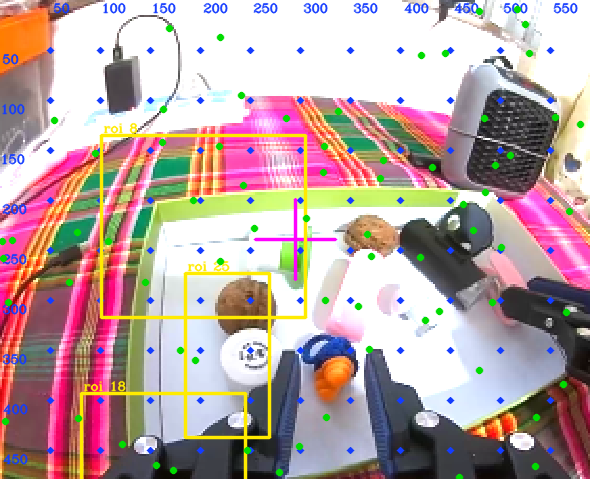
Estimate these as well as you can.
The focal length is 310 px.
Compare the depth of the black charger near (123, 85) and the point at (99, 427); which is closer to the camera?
The point at (99, 427)

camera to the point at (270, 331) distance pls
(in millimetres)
Approximately 148 millimetres

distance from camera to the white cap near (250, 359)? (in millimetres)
Approximately 116 millimetres

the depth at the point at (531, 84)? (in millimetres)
Approximately 200 millimetres

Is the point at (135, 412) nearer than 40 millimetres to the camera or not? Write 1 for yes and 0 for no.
0

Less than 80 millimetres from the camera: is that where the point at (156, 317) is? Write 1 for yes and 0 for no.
0

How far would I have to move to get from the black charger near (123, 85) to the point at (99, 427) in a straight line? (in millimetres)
Approximately 348 millimetres

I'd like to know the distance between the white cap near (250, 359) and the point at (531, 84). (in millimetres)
Approximately 311 millimetres

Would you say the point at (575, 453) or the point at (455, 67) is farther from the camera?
The point at (455, 67)

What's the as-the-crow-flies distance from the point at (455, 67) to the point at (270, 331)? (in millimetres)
Approximately 608 millimetres

